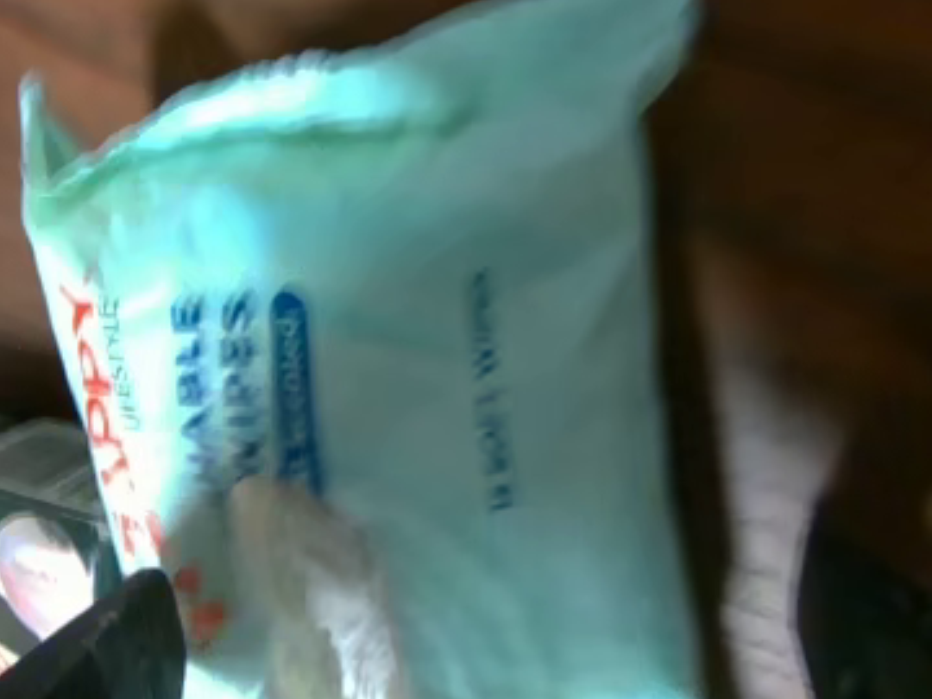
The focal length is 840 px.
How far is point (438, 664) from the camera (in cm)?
8.2
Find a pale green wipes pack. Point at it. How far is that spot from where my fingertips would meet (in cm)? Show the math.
Where the fingertips would meet: pixel (461, 623), depth ≈ 9.5 cm
Pale green wipes pack: pixel (423, 319), depth ≈ 7.5 cm
Forward = object depth - fingertip depth = 7.5 - 9.5 = -2.0 cm
Right of the fingertips ≈ -0.3 cm
Down from the fingertips ≈ -3.4 cm
Total distance = √(forward² + right² + down²) = √((-2.0)² + (-0.3)² + (-3.4)²) = 4.0 cm
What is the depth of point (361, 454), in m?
0.078
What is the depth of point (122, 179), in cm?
8.3
